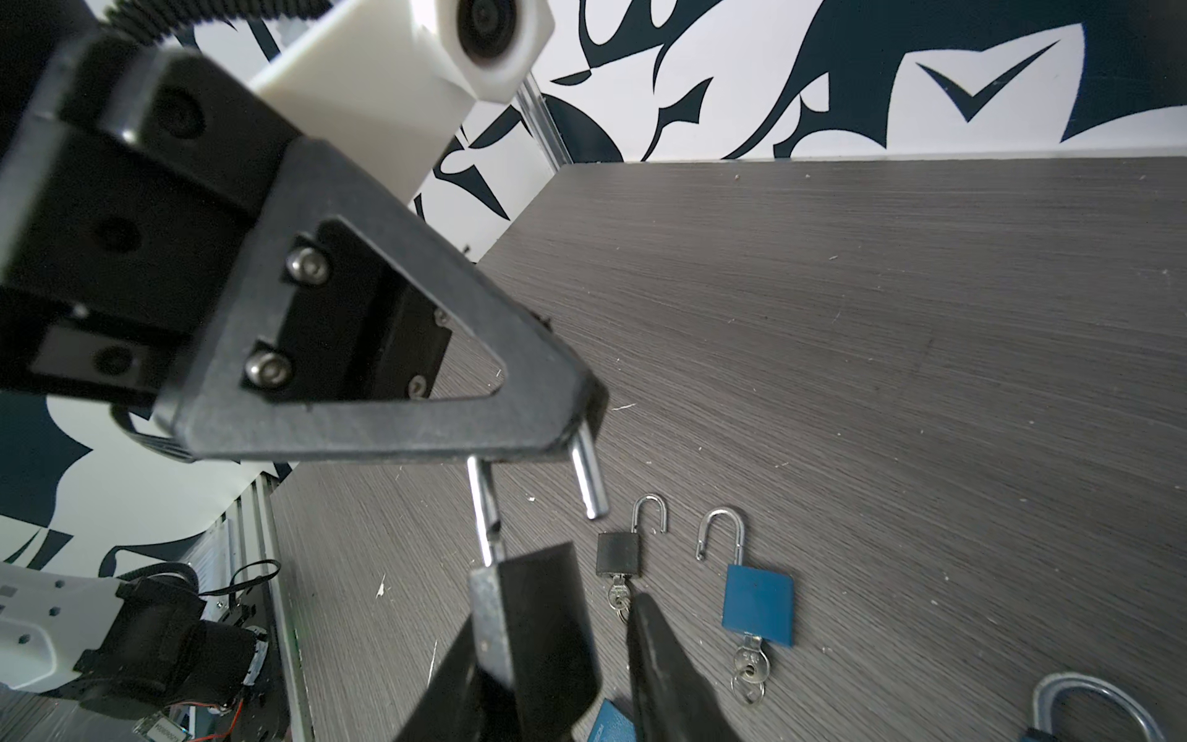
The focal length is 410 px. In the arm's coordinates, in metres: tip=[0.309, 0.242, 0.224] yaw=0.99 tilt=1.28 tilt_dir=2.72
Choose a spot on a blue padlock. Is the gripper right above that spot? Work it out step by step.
Blue padlock: at (760, 593)
Where the gripper would land: (561, 612)
Error right in the image ≈ 0.030 m
Error up in the image ≈ 0.054 m
Image right, in the arm's axes = (cos(yaw), sin(yaw)) = (cos(0.99), sin(0.99)) = (0.549, 0.836)
Image up, in the arm's axes = (-sin(yaw), cos(yaw)) = (-0.836, 0.549)
Move = error right × image right + error up × image up = 0.030 × (0.549, 0.836) + 0.054 × (-0.836, 0.549) = (-0.029, 0.055) m
Goal = tip + move = (0.309, 0.242) + (-0.029, 0.055) = (0.280, 0.297) m
Distance to move = √((-0.029)² + 0.055²) = 0.062 m
Lined up (within 0.02 m)? 0.062 ≥ 0.02, so no
